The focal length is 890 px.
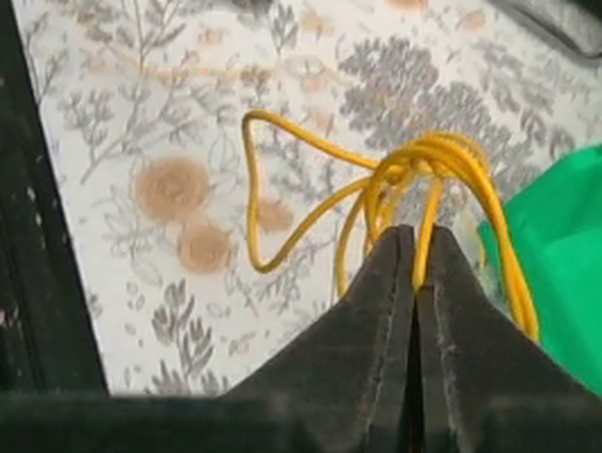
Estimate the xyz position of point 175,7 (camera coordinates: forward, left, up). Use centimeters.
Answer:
(54.9, 7.6, 13.4)

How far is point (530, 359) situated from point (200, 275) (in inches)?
15.02

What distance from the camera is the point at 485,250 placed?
46.4 centimetres

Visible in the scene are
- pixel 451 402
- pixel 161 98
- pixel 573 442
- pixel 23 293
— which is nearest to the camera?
pixel 573 442

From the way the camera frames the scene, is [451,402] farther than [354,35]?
No

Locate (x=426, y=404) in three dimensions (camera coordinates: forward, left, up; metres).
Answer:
(0.079, -0.011, -0.015)

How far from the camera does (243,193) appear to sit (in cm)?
48.7

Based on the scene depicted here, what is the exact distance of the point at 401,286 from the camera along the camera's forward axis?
4.48 inches

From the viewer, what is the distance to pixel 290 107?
1.691 ft

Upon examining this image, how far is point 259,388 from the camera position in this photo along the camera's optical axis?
83mm

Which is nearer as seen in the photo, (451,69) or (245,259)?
(245,259)

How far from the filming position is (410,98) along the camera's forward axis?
0.52 m

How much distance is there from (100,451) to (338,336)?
63 millimetres

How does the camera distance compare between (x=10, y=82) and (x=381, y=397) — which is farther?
(x=10, y=82)

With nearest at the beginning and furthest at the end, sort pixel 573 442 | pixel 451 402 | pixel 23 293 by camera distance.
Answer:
pixel 573 442
pixel 451 402
pixel 23 293

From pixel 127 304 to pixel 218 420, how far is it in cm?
42.6

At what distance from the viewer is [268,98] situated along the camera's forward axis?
517 millimetres

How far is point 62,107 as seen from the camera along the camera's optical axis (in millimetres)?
510

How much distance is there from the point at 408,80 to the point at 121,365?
0.751 ft

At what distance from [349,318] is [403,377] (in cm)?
1.8

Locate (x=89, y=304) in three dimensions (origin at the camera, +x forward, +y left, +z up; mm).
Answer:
(454, 100, -36)

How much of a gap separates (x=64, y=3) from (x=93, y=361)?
22.7cm

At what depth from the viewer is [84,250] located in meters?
0.47
